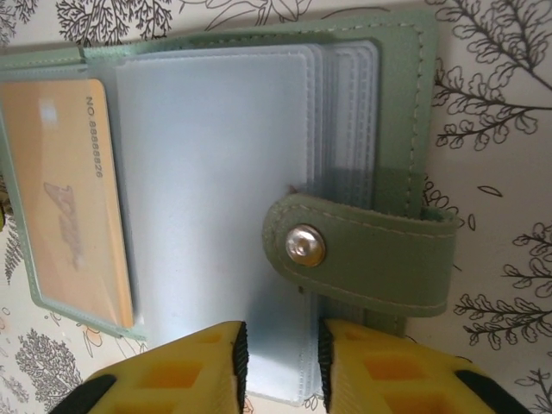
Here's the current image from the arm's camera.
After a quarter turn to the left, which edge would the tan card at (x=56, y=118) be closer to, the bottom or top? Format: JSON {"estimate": "bottom"}
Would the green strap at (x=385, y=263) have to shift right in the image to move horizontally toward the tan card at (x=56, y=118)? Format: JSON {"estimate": "no"}
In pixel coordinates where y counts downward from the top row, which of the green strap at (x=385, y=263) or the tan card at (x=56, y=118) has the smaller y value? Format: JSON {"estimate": "the tan card"}
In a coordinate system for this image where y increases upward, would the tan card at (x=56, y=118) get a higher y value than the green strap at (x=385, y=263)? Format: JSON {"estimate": "yes"}
